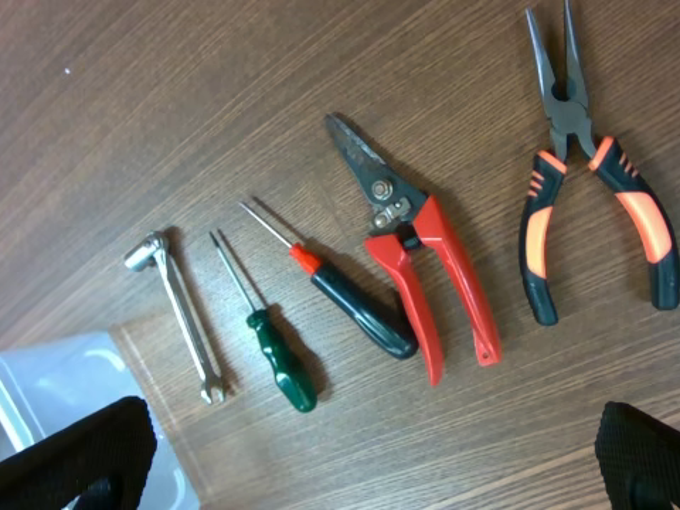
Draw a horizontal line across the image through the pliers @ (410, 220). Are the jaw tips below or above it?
below
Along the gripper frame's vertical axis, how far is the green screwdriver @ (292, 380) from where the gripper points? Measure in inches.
down by 4.9 inches
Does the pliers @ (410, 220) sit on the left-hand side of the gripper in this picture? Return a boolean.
false
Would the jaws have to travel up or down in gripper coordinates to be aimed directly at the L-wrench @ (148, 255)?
down
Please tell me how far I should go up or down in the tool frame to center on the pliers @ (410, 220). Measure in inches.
down by 0.8 inches
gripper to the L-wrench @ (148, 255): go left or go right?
left
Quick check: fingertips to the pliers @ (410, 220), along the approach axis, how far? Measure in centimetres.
approx. 17.4 centimetres
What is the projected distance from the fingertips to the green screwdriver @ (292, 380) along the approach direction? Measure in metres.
approx. 0.161 metres
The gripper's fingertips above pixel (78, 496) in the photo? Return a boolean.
true
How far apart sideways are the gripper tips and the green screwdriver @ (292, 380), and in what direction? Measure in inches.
left by 2.1 inches
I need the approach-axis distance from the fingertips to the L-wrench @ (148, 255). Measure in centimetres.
approx. 22.5 centimetres
